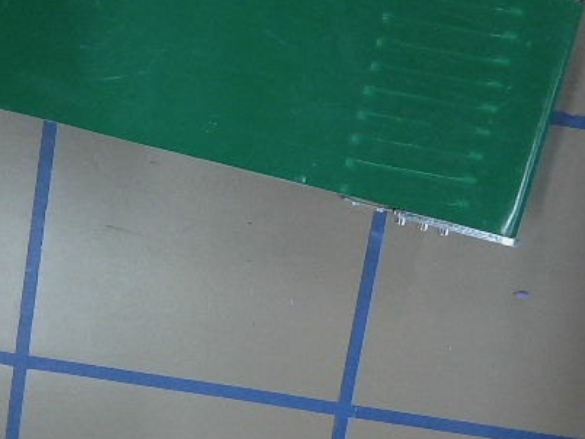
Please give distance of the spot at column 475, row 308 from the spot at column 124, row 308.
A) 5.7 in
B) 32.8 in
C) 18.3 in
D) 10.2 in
D

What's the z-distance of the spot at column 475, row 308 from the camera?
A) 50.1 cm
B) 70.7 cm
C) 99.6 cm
A

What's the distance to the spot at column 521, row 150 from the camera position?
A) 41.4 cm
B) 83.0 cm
A

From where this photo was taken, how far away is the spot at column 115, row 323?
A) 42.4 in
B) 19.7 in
B

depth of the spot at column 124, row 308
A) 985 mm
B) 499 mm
B

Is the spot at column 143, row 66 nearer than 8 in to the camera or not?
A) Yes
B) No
B

